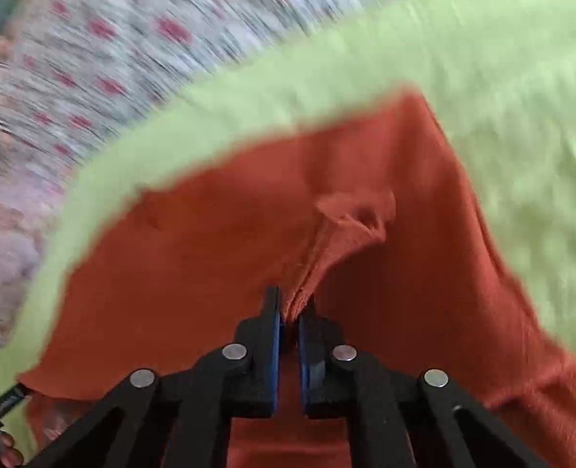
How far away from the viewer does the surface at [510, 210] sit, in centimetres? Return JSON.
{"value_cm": 13}

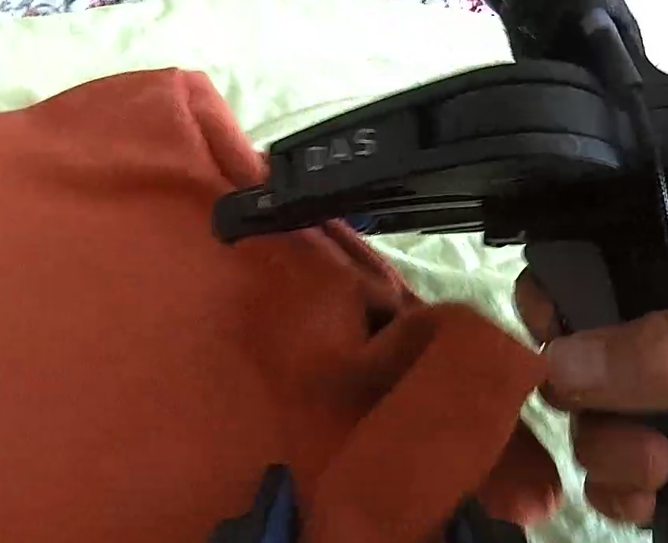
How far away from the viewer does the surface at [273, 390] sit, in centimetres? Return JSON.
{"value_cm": 15}

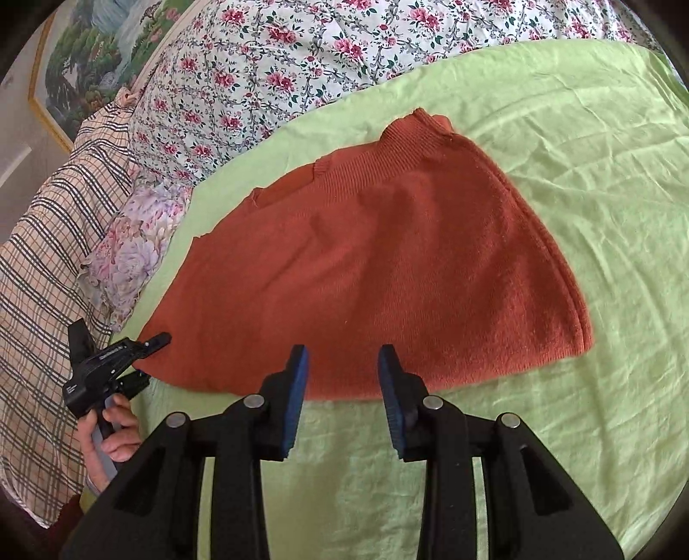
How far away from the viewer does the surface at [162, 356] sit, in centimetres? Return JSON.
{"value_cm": 27}

